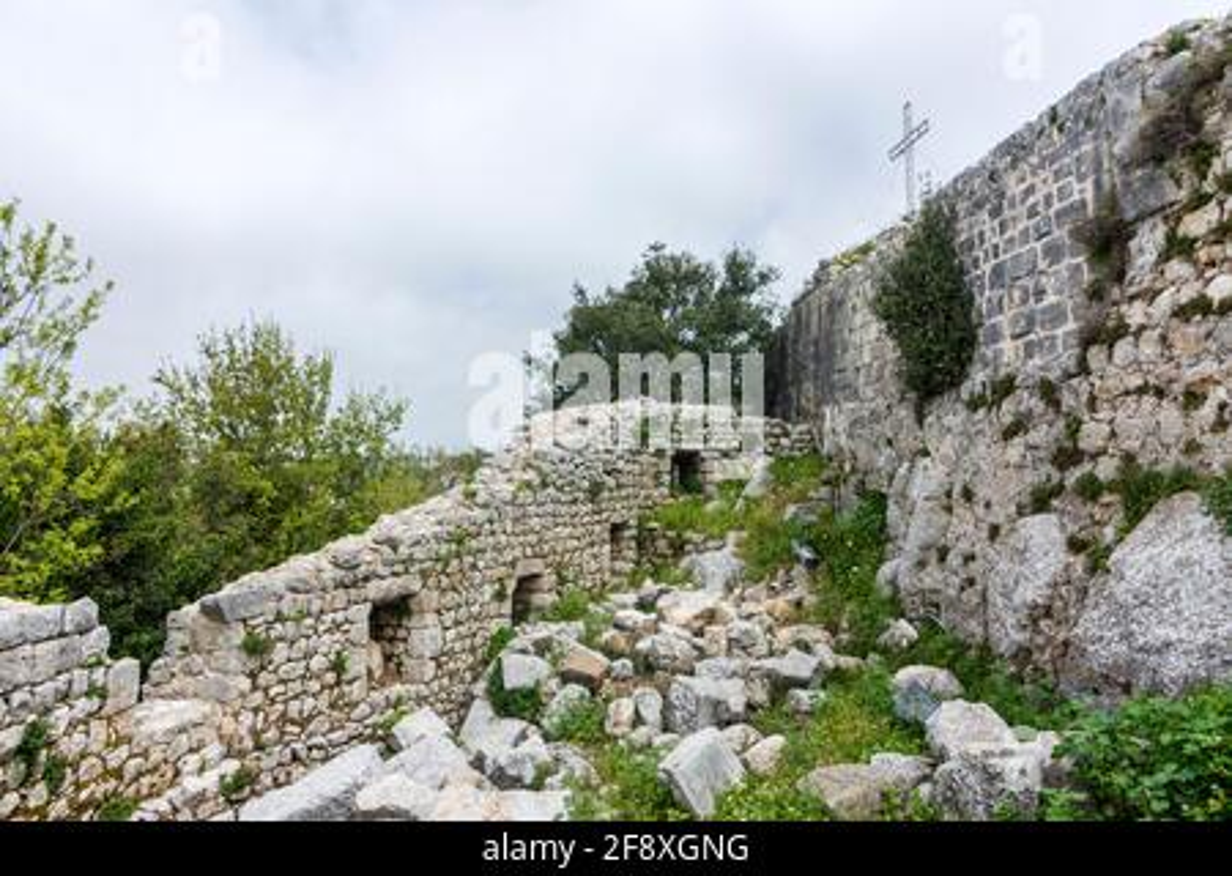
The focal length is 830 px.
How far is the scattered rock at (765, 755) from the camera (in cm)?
595.3
